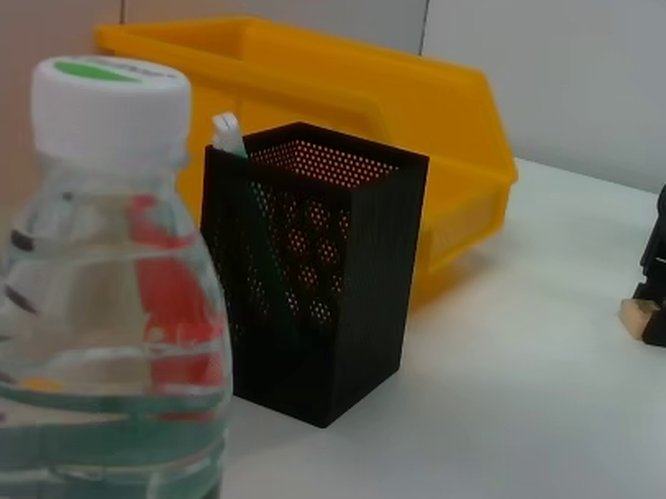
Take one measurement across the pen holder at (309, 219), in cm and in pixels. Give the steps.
Physical span ~ 13.2 cm
Opposite edges: (281, 411), (321, 130)
Apparent span = sqrt((321 - 281)**2 + (411 - 130)**2) = 284 px
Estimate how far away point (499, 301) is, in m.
0.594
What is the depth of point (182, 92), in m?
0.213
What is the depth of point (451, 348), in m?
0.523
